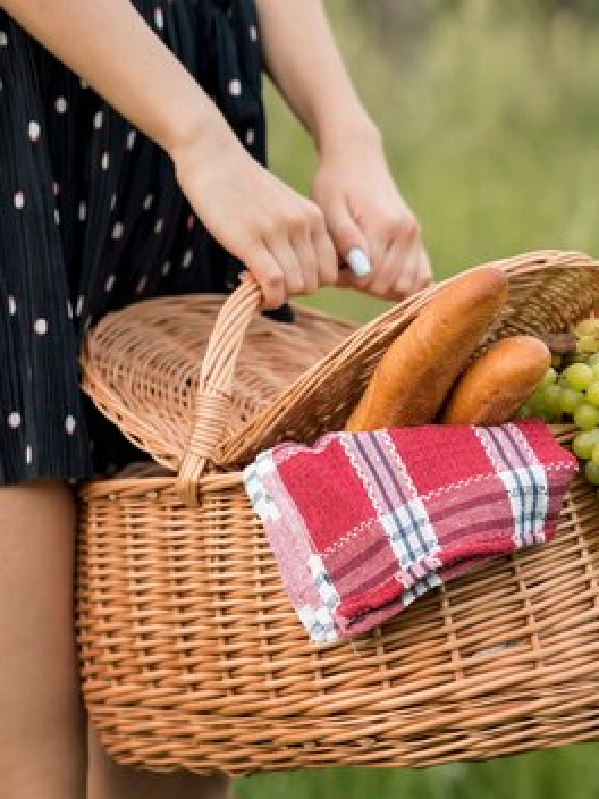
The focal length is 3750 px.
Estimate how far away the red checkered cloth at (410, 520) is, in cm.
222.1
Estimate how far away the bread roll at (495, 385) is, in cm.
225.3
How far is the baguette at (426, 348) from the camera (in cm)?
222.4
